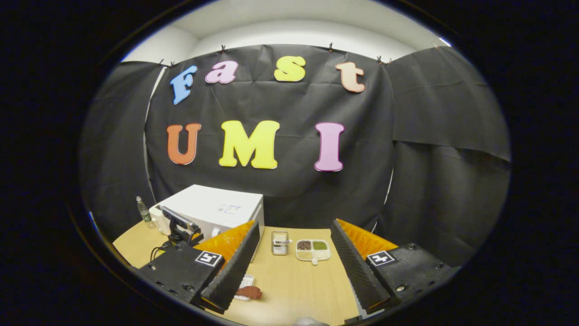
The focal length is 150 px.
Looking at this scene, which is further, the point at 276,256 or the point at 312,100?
the point at 312,100

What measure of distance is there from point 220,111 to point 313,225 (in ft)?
3.26

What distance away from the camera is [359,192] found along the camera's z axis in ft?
2.56

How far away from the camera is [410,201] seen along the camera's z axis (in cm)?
52.5

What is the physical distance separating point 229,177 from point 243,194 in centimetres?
24.3

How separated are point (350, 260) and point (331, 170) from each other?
0.72m

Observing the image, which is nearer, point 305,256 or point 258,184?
point 305,256

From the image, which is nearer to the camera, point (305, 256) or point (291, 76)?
point (305, 256)

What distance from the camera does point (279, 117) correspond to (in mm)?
765

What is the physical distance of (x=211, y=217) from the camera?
1.346ft

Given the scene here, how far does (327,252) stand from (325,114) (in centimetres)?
80.7

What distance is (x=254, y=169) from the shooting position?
0.81 m

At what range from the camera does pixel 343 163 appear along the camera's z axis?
0.77 metres

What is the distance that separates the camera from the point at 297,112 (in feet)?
2.48

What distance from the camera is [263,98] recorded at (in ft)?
2.44

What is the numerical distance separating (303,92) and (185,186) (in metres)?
1.01

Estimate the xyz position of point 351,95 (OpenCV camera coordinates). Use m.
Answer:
(0.368, -0.492, 0.719)

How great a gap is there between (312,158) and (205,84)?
0.90m

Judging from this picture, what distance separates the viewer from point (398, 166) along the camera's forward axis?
659mm

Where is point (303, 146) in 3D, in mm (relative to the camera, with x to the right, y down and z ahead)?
(67, -121, 773)

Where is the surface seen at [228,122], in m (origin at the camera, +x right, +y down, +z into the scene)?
(-0.378, -0.304, 0.768)
